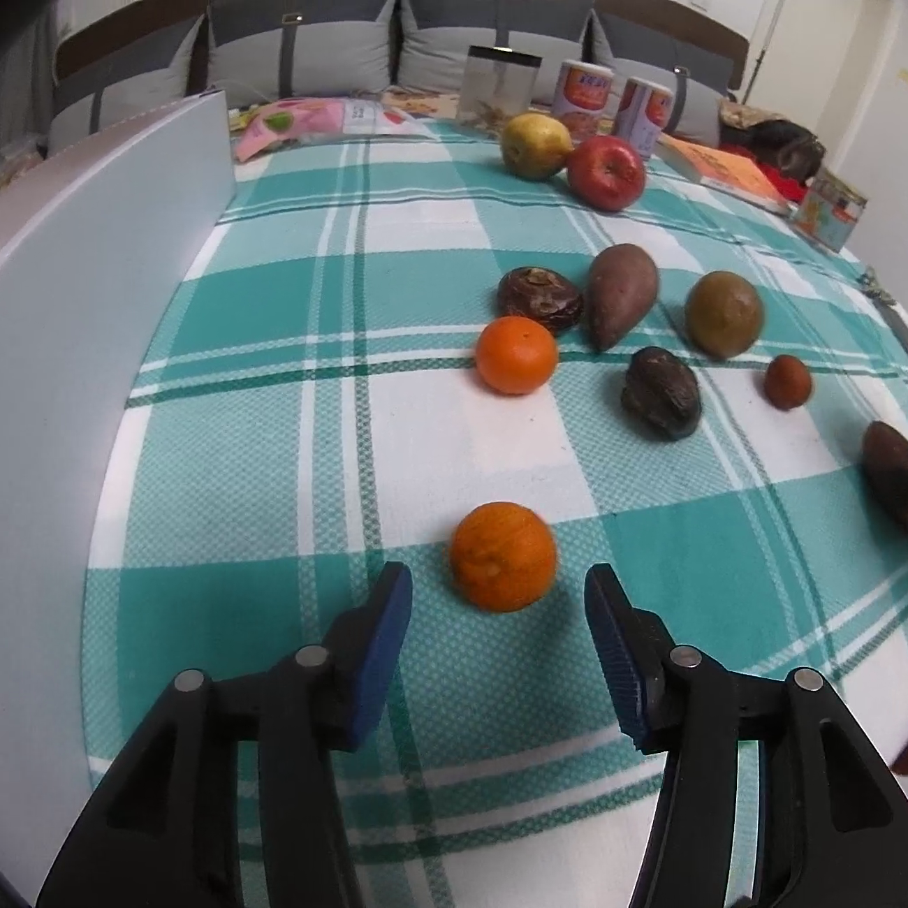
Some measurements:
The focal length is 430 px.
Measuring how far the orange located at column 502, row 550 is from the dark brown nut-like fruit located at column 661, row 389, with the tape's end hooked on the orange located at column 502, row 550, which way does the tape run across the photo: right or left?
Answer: right
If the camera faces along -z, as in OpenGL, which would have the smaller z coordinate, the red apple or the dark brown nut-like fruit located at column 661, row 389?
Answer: the red apple
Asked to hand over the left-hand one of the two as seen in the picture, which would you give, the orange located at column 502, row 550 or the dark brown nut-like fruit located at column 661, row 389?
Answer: the orange
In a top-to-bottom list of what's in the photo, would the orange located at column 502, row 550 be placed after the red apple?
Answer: yes
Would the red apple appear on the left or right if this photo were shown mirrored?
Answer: left
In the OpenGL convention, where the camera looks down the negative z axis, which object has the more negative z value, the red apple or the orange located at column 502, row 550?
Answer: the red apple
